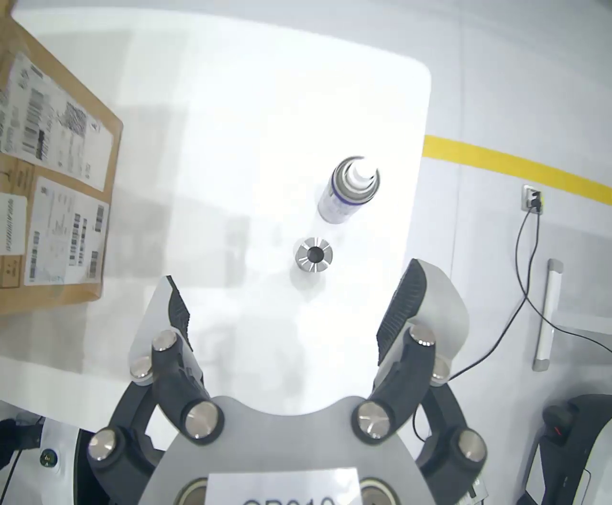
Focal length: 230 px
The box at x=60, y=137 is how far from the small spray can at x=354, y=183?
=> 0.283m
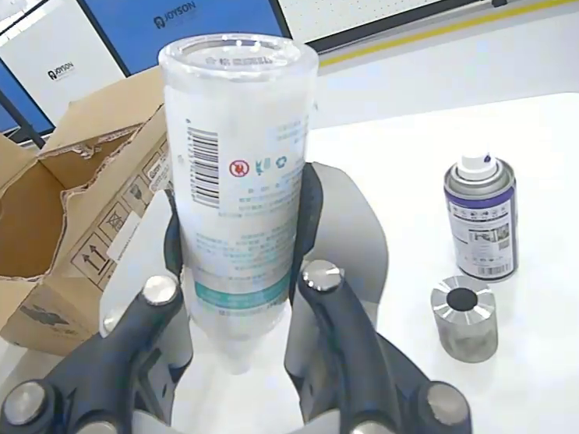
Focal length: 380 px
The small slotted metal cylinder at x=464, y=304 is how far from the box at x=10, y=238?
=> 0.576m
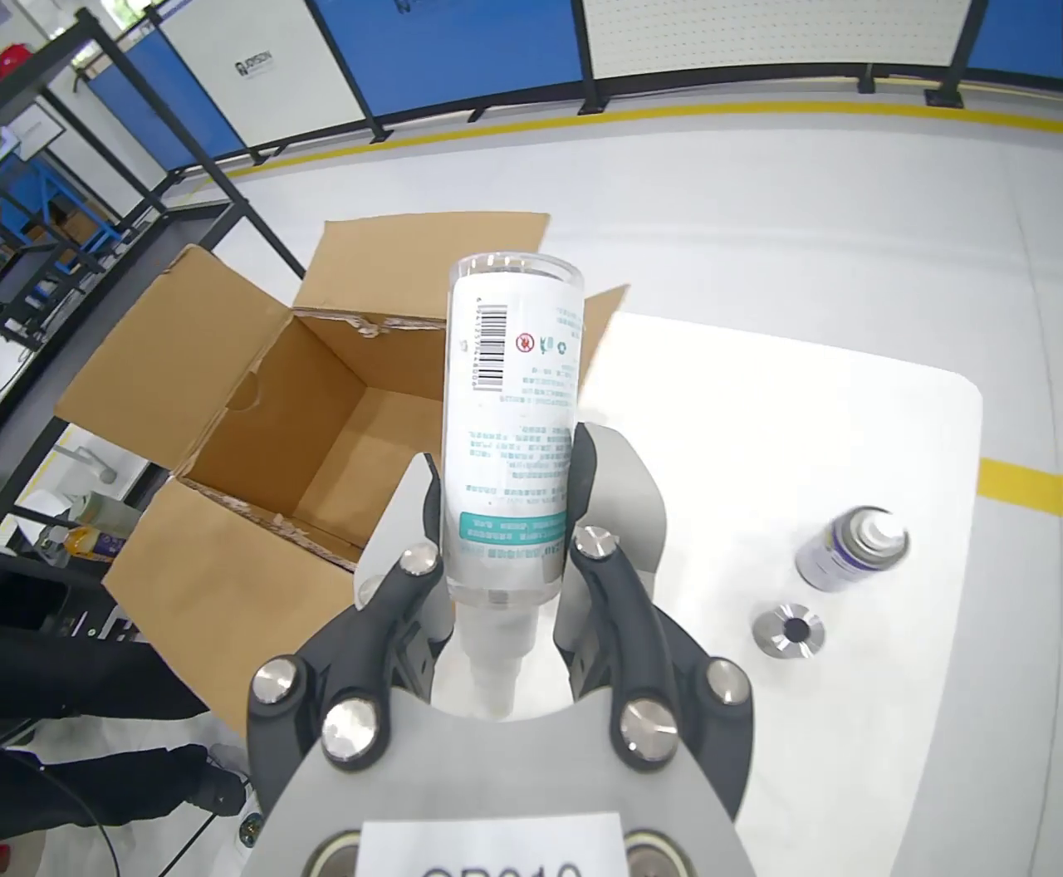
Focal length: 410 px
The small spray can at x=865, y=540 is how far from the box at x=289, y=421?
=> 0.585m
